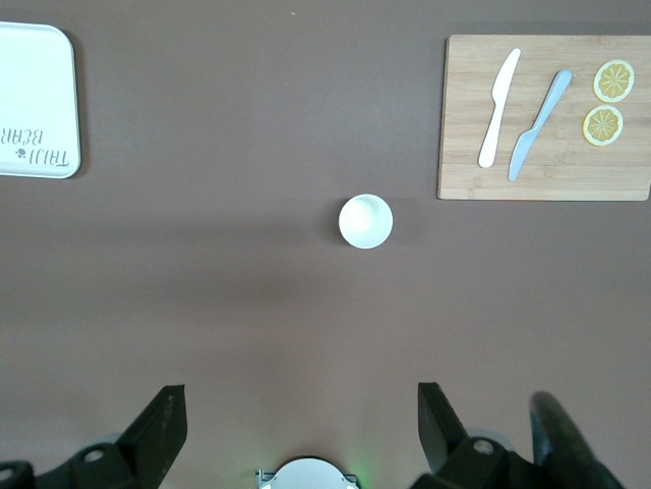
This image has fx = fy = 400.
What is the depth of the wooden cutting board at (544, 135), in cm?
59.1
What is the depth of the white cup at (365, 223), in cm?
60.4
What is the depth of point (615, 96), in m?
0.591
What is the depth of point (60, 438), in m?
0.722
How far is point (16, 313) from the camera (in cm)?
67.1
